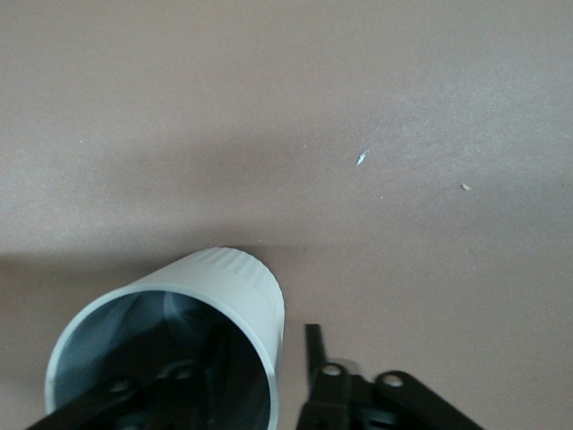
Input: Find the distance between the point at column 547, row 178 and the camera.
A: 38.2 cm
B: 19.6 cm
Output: B
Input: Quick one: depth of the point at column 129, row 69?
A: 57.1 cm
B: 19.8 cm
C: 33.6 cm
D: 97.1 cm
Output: B
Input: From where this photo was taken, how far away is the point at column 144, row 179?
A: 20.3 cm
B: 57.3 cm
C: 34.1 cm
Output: A
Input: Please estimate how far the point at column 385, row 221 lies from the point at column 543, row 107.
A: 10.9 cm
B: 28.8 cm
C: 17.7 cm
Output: A
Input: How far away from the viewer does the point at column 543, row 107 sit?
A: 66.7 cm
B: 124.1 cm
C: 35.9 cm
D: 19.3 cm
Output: D
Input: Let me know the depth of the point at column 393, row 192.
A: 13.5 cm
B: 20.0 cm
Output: B
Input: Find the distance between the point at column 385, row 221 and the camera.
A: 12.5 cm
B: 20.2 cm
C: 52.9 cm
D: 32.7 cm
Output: B
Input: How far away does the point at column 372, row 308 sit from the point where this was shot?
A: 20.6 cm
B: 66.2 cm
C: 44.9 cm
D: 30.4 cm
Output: A
